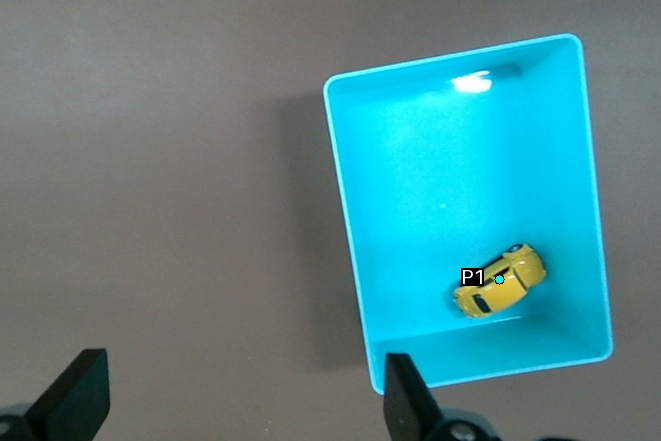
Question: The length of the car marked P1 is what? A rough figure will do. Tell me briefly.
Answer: 10 centimeters.

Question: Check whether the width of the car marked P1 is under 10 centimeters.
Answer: yes

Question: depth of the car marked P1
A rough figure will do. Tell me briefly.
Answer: About 52 centimeters.

